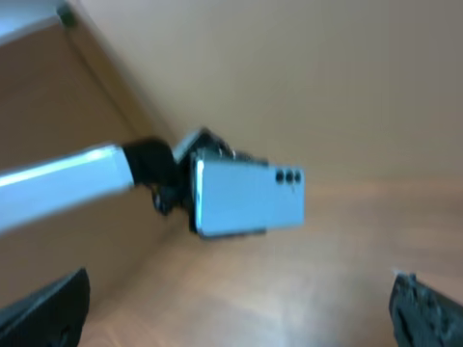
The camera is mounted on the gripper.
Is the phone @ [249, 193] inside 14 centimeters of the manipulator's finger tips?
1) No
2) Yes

1

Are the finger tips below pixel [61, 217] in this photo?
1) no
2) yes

2

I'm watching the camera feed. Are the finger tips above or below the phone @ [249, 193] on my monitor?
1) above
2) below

2

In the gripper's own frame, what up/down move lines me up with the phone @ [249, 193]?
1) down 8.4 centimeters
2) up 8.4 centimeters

1

